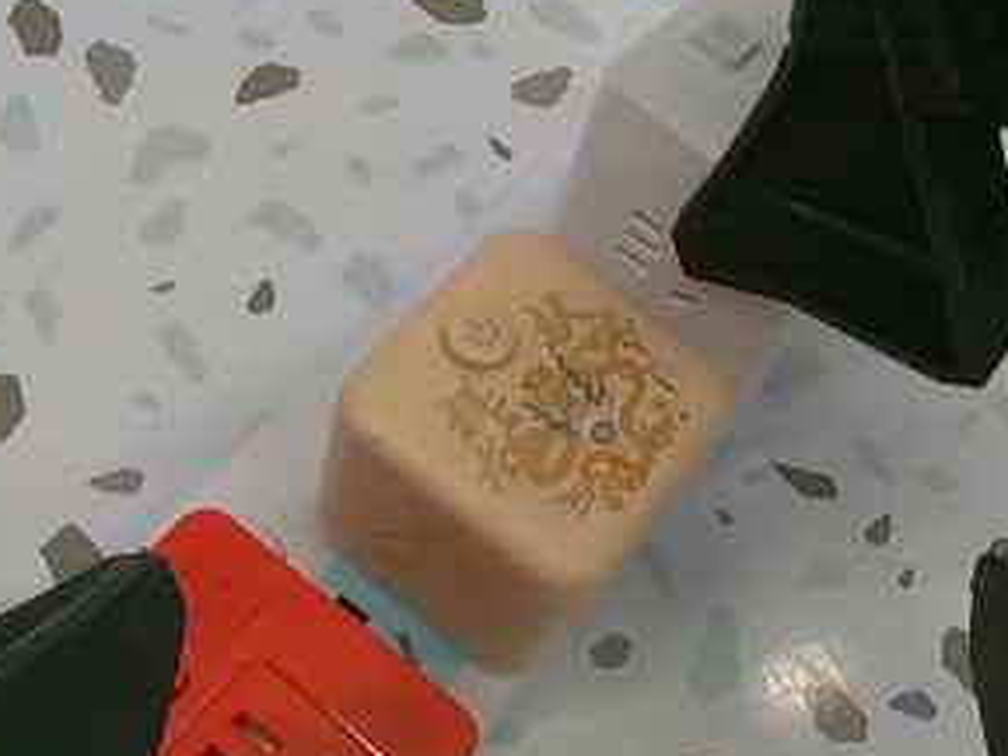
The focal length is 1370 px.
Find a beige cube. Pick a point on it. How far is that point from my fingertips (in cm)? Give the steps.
Where the fingertips would meet: at (569, 583), depth ≈ 14.8 cm
Beige cube: at (526, 425), depth ≈ 23.8 cm
Ahead = object depth - fingertip depth = 23.8 - 14.8 = 9.0 cm
Right of the fingertips ≈ -1.2 cm
Down from the fingertips ≈ -1.3 cm
Distance = √(ahead² + right² + down²) = √(9.0² + (-1.2)² + (-1.3)²) = 9.2 cm
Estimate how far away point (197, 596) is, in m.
0.207
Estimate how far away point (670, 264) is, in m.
0.284
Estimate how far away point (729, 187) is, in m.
0.253
